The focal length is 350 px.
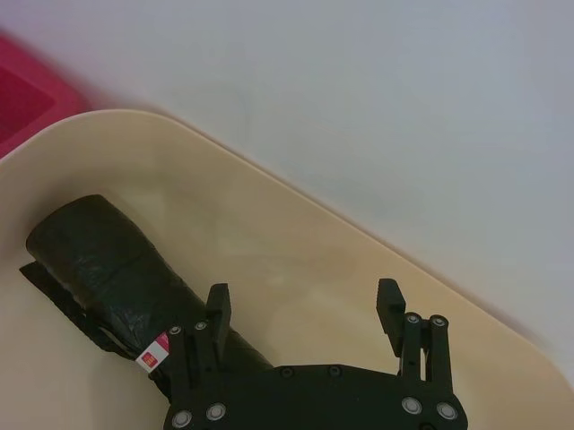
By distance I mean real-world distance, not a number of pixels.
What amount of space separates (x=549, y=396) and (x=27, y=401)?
297 mm

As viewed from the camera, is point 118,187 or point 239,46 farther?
point 118,187

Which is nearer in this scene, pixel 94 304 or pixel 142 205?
pixel 94 304

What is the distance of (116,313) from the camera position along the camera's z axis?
17.5cm

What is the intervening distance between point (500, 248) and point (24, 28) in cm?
26.0

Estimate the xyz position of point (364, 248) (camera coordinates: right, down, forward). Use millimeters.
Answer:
(42, 19, 195)

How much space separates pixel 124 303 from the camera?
17.7 centimetres

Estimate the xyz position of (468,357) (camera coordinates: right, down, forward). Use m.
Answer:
(0.119, 0.095, 0.231)

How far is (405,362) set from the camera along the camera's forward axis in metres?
0.127

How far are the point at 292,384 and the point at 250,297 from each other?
0.427 ft

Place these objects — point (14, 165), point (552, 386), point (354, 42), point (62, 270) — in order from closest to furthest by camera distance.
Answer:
1. point (354, 42)
2. point (14, 165)
3. point (62, 270)
4. point (552, 386)

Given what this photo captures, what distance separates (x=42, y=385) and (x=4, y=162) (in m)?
0.116

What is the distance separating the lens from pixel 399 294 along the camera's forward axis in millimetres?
162

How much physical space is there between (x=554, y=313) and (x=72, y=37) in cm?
28.2

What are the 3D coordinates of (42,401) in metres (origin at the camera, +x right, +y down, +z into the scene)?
(-0.126, 0.096, 0.180)

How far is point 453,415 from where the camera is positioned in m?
0.096

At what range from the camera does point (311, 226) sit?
0.654 ft

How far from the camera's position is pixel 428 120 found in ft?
0.423

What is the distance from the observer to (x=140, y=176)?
22.0 cm

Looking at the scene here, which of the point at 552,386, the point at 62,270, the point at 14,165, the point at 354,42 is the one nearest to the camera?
the point at 354,42

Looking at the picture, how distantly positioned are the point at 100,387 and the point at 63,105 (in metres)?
0.151

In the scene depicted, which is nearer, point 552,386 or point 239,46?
point 239,46

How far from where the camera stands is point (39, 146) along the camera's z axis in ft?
0.536
